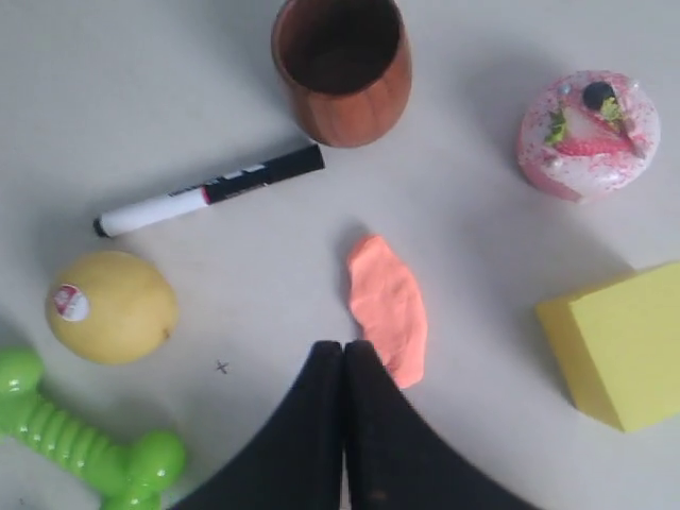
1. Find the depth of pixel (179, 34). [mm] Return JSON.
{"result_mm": 350}
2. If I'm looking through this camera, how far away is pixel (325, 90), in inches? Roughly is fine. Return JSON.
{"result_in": 12}
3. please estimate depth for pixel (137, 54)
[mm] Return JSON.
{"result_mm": 351}
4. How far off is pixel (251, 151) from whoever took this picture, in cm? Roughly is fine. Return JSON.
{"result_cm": 33}
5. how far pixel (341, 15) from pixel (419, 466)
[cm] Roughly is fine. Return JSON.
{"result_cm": 26}
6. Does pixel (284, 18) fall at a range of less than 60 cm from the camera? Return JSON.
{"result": true}
